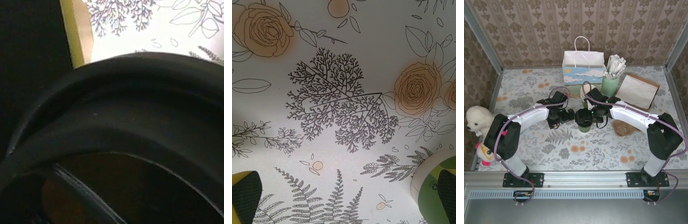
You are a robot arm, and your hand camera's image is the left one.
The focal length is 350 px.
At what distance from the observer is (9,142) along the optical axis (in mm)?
99

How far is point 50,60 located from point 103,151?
1.94 inches

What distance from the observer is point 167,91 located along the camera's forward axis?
71 millimetres

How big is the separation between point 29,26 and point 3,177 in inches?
1.71

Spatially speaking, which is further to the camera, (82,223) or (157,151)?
(82,223)

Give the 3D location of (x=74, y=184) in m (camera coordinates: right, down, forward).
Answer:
(-0.007, 0.014, 0.071)

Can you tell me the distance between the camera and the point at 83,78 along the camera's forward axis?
0.257 ft

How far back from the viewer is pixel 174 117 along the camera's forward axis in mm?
64

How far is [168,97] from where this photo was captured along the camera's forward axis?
69mm

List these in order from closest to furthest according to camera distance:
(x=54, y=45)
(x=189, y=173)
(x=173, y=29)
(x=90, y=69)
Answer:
(x=189, y=173)
(x=90, y=69)
(x=54, y=45)
(x=173, y=29)

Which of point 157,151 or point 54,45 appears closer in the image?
point 157,151

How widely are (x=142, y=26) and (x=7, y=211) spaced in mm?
132

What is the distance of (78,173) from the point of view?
7.2cm

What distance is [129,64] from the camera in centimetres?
7.2

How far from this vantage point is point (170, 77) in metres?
0.07

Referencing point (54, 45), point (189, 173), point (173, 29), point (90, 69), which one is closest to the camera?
point (189, 173)

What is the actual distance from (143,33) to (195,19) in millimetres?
31

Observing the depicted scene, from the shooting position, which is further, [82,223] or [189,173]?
[82,223]

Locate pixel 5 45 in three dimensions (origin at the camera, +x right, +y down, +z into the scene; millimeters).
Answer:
(-28, -18, 95)

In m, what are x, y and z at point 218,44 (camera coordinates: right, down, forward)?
(0.053, -0.033, 0.167)

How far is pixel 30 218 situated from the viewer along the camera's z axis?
3.27 inches

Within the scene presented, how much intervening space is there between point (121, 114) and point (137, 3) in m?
0.13
